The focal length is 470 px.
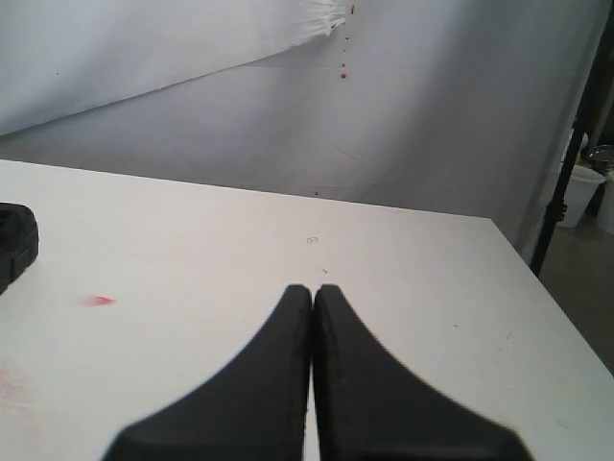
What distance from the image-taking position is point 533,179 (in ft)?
3.351

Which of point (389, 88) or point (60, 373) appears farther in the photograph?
point (389, 88)

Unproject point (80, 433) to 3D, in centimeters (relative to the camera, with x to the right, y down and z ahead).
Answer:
(-15.2, 15.0, 32.2)

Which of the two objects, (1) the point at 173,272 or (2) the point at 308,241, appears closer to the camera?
(1) the point at 173,272

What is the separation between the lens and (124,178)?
2.278 ft

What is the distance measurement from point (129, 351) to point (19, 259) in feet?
0.486

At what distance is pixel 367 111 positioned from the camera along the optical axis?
3.140 feet

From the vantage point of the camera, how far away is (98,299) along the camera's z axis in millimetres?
448

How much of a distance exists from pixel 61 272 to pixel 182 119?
1.777 feet

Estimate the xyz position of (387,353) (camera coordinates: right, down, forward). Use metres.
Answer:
(0.014, 0.025, 0.084)

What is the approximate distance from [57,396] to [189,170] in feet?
2.298

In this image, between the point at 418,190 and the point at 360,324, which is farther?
the point at 418,190

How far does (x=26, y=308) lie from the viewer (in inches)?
16.64

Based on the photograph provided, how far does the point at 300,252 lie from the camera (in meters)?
0.575

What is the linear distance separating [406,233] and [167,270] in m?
0.327

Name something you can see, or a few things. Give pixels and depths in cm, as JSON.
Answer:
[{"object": "dark stand", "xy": [565, 172], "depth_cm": 99.3}, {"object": "case", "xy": [15, 240], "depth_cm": 44.3}]

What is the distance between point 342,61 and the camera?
0.915 m

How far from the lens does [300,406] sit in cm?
6.6
